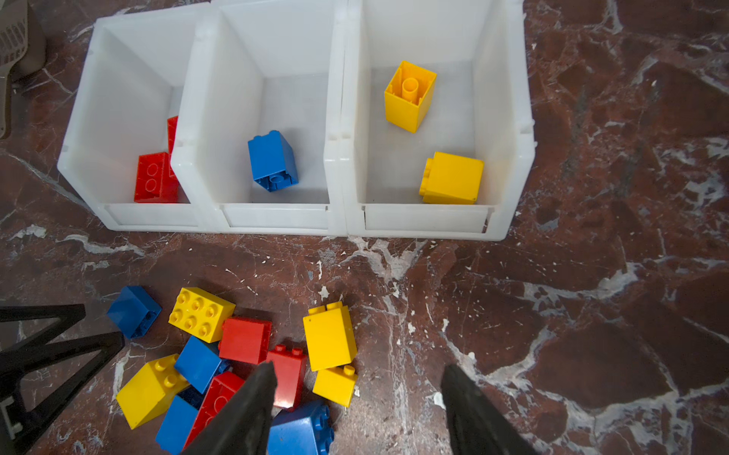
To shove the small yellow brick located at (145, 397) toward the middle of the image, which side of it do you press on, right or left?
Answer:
left
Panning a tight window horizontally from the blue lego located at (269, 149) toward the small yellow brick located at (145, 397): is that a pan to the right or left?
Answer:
left
